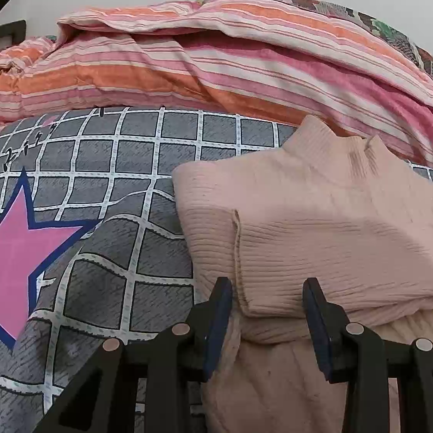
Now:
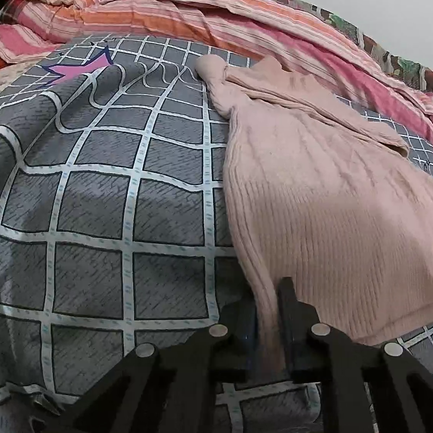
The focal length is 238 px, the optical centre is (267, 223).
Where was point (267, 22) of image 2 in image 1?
[296, 46]
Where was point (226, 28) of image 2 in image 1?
[227, 65]
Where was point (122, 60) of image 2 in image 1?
[46, 197]
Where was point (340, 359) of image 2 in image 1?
on the gripper
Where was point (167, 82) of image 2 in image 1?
hidden
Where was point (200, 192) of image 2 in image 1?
out of view
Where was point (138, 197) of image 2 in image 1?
out of view
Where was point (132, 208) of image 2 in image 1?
out of view
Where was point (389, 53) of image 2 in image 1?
out of view
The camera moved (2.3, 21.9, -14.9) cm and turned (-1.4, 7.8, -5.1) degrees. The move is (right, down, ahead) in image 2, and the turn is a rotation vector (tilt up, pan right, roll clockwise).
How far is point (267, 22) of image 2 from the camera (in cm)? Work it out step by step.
In image 1: (296, 46)
Lens distortion: too large to triangulate
Depth ≈ 38.2 cm
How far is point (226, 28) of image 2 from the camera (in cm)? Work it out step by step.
In image 1: (227, 65)
Lens distortion: too large to triangulate
Depth ≈ 38.0 cm
